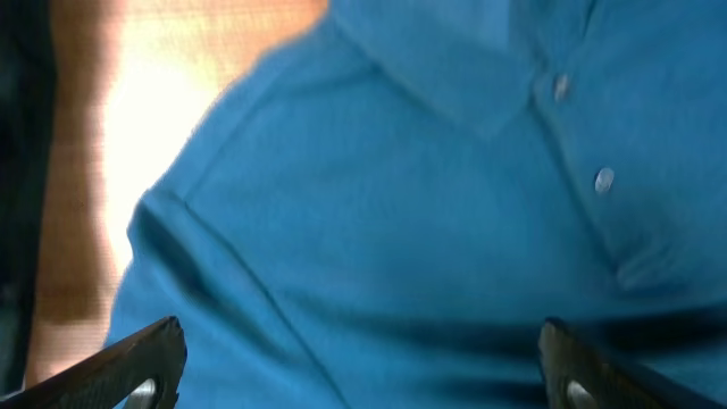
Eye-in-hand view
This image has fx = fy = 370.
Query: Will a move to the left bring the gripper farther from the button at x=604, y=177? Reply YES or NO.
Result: YES
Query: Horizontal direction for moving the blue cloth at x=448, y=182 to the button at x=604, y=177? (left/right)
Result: right
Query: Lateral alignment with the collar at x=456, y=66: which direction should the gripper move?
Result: right
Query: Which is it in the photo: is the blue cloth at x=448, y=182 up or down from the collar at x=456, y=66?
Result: down
